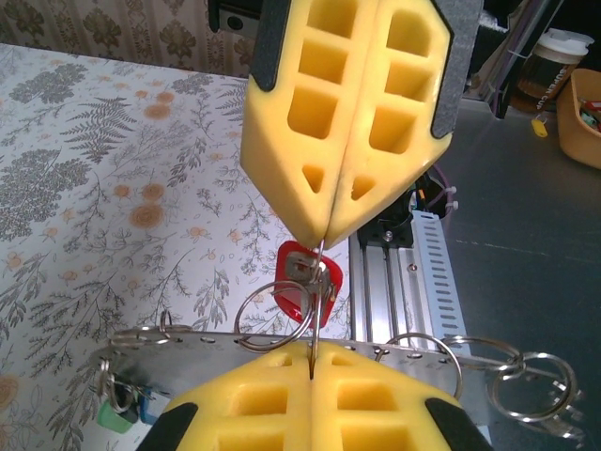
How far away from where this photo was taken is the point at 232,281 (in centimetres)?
41.2

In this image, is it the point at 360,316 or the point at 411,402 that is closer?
the point at 411,402

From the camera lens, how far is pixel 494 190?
56.8 cm

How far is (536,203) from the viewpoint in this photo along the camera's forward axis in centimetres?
55.9

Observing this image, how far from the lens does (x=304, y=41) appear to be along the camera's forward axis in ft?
0.271

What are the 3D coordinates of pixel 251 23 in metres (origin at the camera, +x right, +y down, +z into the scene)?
(-0.020, -0.078, 0.139)

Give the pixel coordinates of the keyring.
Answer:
(315,329)

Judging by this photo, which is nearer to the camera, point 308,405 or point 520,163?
point 308,405

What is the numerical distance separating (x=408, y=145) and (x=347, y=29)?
0.031 m

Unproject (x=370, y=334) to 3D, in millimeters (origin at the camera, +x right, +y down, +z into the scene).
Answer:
(72, 116, 394)

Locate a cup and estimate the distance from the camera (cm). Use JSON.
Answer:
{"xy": [554, 56], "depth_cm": 63.9}

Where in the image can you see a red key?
[299,282]

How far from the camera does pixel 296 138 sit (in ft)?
0.270

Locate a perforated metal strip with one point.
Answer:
(197, 349)

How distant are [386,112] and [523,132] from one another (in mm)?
728

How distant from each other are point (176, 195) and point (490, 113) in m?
0.607

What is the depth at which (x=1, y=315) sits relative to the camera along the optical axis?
356mm

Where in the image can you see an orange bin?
(582, 103)

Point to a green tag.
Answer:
(115, 418)

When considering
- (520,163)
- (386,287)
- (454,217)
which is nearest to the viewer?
(386,287)

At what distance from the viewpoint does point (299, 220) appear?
0.088m

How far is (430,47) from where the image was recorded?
88 mm

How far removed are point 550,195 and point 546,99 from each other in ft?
0.796
